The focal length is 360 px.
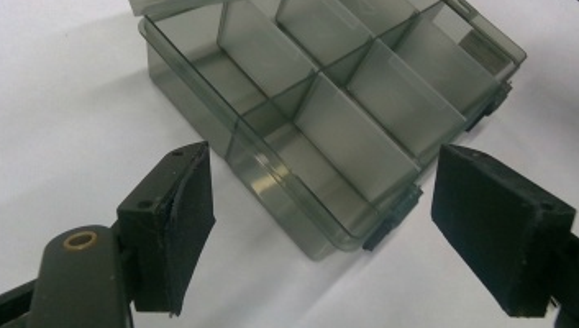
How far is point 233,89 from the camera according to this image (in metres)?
0.20

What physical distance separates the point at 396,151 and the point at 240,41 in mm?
100

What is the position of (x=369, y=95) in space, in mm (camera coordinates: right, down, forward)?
(47, -40, 210)

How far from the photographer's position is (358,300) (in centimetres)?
16.1

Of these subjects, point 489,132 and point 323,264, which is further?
point 489,132

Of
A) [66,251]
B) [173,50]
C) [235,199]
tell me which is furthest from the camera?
[235,199]

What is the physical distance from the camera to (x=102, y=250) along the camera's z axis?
0.204 feet

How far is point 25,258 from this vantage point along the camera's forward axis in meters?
0.13

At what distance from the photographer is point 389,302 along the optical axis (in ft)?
0.54

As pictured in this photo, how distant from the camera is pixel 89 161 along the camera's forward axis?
0.15 meters

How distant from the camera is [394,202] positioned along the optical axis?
14.3 cm

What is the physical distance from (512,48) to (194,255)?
0.24 meters

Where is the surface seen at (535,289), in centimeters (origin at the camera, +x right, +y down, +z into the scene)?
(5.1, 2.6, 7.4)

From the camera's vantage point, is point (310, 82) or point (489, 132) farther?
point (489, 132)

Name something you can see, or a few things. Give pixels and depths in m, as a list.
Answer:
- empty dividers [333,95]: 0.163 m

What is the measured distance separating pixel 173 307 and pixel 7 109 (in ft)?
0.46

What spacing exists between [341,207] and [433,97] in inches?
2.92

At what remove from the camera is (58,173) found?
0.485ft
